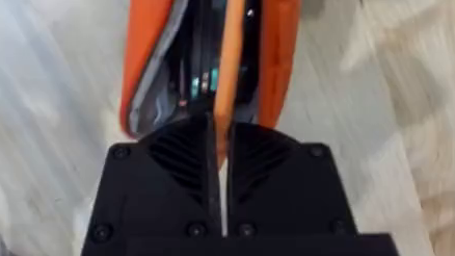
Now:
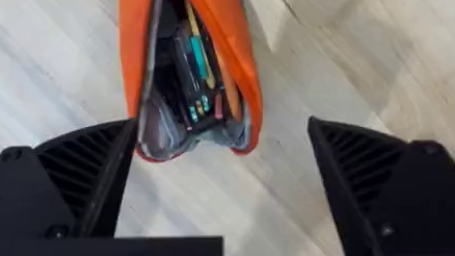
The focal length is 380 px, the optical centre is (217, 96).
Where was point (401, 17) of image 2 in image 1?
out of view
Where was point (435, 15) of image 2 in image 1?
out of view
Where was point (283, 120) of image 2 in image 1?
[296, 126]
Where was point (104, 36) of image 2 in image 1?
out of view
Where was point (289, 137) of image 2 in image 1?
hidden
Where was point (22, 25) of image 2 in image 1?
out of view
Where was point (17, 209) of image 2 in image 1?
on the gripper
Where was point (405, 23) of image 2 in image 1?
out of view
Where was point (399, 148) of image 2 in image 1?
on the gripper
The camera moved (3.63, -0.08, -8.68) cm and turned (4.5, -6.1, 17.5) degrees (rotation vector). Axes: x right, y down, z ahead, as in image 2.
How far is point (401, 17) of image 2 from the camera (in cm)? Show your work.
In image 1: out of view, so can't triangulate
Depth by eye ≈ 33.4 cm
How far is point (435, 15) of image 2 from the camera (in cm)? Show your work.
In image 1: out of view, so can't triangulate
Depth by eye ≈ 33.0 cm
